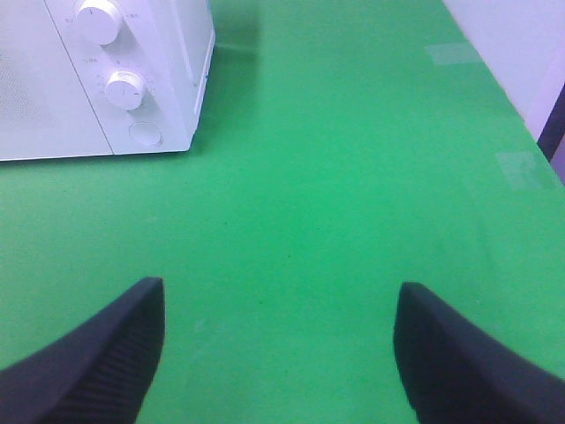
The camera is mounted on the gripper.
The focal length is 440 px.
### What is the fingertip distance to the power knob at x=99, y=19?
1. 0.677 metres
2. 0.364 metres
2

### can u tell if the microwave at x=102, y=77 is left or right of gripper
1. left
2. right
1

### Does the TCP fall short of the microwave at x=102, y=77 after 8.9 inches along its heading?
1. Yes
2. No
1

